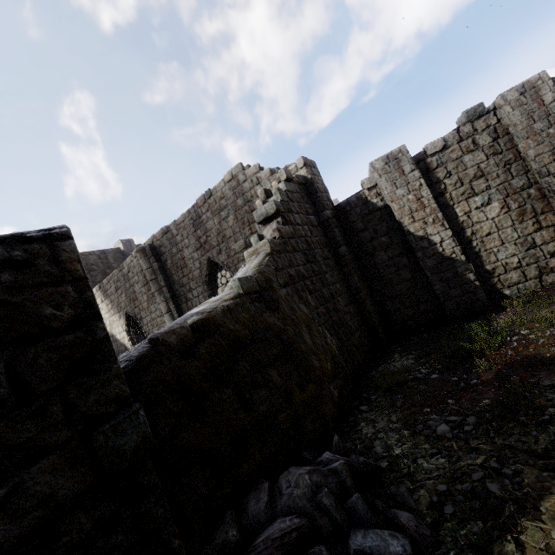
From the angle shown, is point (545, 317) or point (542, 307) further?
point (542, 307)

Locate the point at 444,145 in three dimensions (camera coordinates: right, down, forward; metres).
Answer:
(5.83, -4.62, 9.70)

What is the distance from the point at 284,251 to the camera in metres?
7.20

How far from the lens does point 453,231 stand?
388 inches

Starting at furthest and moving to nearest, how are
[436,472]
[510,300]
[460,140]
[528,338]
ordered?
[460,140], [510,300], [528,338], [436,472]

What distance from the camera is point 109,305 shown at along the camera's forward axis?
1872cm

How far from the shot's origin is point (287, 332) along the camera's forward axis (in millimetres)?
5824

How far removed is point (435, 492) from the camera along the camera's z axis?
137 inches

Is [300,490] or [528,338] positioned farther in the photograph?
[528,338]

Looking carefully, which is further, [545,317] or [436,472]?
[545,317]

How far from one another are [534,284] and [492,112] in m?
5.92

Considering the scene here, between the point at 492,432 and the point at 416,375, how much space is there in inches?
108

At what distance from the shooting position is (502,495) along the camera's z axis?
3.08 meters

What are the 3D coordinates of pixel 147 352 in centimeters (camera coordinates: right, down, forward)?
(-159, 92, 339)

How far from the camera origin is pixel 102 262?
77.5ft

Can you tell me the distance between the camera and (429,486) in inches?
141

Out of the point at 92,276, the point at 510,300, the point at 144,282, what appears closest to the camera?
the point at 510,300

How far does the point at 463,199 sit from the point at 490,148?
5.82ft

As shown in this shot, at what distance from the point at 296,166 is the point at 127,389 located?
951 cm

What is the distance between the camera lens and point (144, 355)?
11.0 ft

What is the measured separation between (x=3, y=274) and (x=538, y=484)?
5640 millimetres

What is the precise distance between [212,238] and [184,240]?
196cm

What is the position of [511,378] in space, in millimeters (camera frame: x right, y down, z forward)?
(4293, 1856, 5098)
